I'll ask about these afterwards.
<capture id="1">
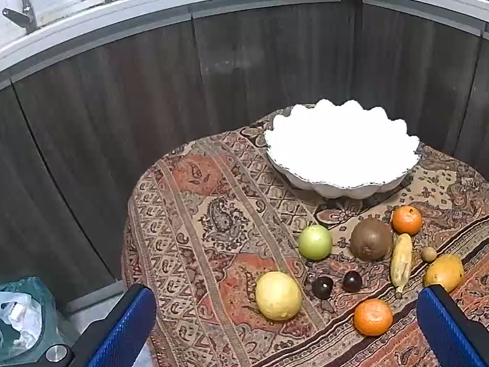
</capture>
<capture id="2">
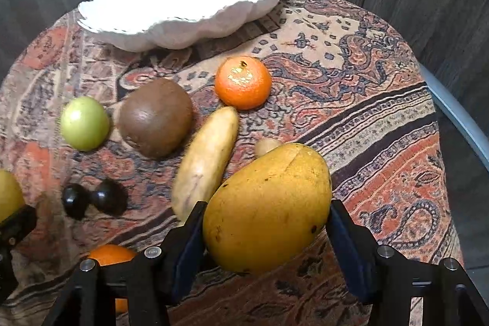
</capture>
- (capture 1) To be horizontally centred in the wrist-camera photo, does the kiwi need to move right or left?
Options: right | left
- left
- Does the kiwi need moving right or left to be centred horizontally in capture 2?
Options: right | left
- right
